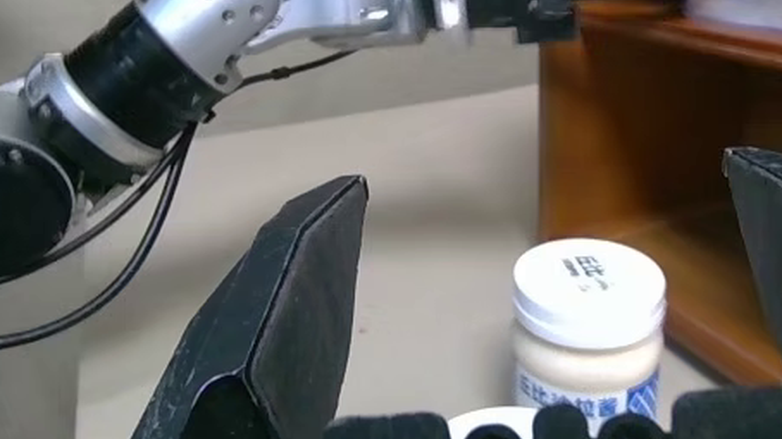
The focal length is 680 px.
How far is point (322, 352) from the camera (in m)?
0.084
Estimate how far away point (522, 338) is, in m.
0.237
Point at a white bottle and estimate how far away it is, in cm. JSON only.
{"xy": [586, 296], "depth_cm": 23.0}
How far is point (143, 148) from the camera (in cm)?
28.5
